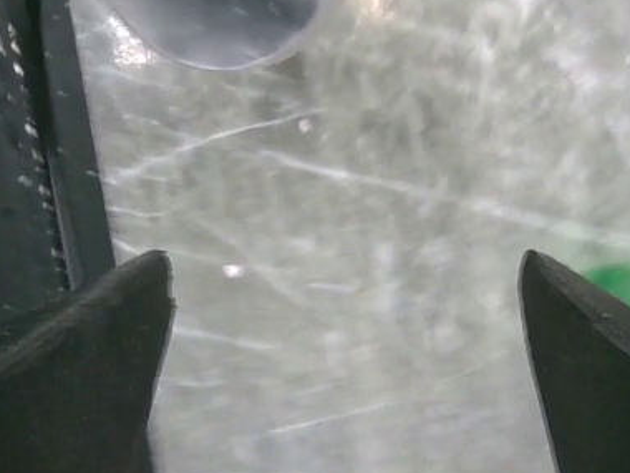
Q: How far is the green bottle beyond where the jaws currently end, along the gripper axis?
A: About 14.9 cm.
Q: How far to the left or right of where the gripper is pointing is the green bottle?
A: Right by 17.9 cm.
